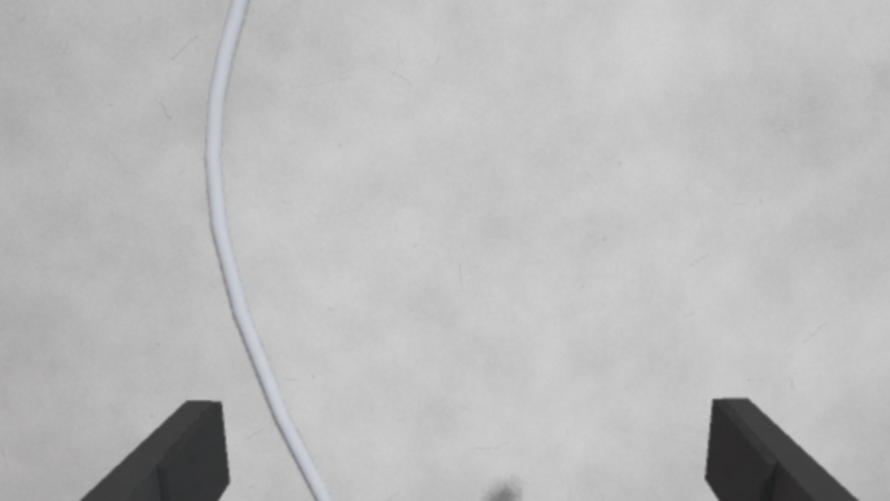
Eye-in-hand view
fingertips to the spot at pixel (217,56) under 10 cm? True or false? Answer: false
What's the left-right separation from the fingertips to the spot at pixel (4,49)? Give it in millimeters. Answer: 151 mm left
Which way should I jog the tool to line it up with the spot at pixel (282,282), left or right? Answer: left
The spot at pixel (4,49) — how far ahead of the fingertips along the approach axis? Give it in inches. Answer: ~3.9 in
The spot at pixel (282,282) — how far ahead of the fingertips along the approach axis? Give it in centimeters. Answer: ~10.0 cm
